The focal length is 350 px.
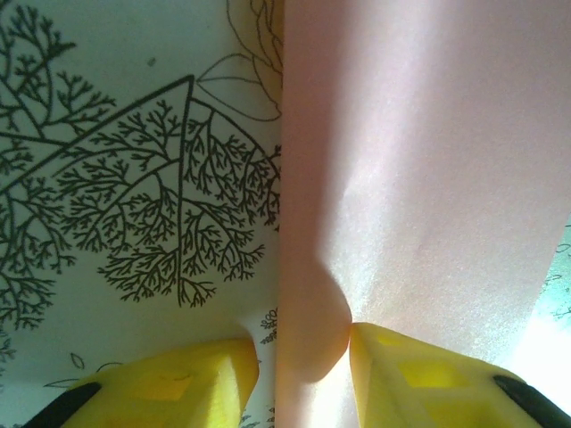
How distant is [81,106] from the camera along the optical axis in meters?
0.056

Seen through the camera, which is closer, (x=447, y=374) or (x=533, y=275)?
(x=447, y=374)

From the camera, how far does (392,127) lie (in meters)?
0.073

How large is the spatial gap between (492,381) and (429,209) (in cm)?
3.9

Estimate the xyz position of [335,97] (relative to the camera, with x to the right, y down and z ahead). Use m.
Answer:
(0.009, -0.022, 0.067)

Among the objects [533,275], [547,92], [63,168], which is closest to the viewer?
[63,168]

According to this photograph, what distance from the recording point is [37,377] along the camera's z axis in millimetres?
75

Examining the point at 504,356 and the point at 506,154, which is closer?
the point at 506,154

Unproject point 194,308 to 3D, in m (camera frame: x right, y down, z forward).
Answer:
(-0.021, 0.021, 0.079)

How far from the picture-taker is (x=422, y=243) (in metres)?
0.089

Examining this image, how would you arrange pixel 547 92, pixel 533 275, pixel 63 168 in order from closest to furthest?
1. pixel 63 168
2. pixel 547 92
3. pixel 533 275

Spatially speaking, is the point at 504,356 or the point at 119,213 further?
the point at 504,356

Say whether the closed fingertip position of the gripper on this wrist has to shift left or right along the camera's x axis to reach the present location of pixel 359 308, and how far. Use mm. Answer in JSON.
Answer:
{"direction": "right", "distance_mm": 17}

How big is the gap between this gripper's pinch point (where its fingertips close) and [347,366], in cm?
1.8

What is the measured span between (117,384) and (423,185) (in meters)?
0.076

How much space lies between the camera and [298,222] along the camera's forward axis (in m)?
0.076

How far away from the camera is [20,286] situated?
0.065 m

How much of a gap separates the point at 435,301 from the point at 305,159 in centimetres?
6.1

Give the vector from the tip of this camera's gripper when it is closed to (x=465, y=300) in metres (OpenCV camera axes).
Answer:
(0.052, -0.008, 0.011)

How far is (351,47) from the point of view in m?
0.063

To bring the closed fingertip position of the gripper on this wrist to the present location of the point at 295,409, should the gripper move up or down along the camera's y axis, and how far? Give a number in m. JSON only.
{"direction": "down", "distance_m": 0.023}

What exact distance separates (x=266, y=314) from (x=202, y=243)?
26mm

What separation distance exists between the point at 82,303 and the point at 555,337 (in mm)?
160

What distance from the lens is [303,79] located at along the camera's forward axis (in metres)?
0.064

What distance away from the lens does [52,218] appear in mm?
62

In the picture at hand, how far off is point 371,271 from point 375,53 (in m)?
0.050

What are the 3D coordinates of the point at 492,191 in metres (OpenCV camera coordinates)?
(0.052, -0.006, 0.089)
